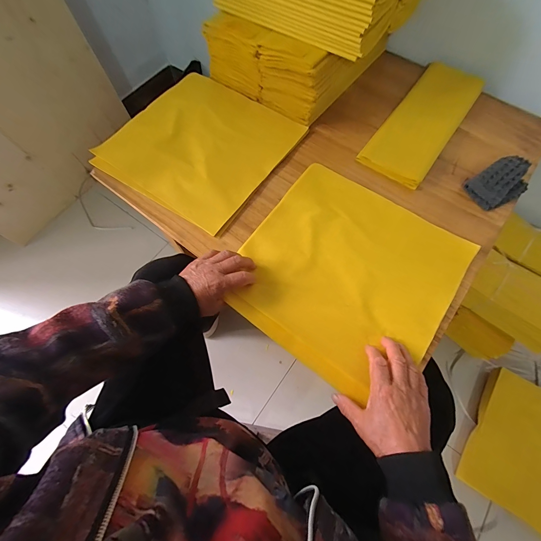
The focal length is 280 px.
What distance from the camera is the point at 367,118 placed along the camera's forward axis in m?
0.586

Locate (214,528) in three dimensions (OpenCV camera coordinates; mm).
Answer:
(-44, 202, 220)

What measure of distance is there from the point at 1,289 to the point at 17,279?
6.9 cm

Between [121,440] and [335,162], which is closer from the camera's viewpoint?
[121,440]

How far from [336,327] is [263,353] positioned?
483 millimetres

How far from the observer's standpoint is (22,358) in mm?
268

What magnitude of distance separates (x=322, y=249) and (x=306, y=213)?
0.071 m

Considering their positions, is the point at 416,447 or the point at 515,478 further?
the point at 515,478

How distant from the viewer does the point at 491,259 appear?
2.195 ft

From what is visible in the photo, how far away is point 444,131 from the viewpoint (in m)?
0.543

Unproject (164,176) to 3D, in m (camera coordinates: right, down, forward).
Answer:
(-0.201, -0.178, 0.528)

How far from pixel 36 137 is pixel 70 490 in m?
1.070

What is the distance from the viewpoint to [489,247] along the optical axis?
46.4 centimetres

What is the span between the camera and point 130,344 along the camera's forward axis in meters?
0.349

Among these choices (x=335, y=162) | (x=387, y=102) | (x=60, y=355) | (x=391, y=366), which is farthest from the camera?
(x=387, y=102)

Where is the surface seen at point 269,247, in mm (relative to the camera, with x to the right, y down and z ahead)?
(-2, -38, 466)

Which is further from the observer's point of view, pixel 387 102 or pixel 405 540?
pixel 387 102

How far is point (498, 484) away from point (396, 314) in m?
0.679

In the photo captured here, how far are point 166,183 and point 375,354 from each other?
45.8cm

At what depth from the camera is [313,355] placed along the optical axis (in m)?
0.405

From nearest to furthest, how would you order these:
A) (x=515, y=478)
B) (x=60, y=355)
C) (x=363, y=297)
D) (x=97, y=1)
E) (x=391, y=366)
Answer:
(x=60, y=355) → (x=391, y=366) → (x=363, y=297) → (x=515, y=478) → (x=97, y=1)

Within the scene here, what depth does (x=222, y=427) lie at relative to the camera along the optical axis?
343 millimetres

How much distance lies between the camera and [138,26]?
1.030 m
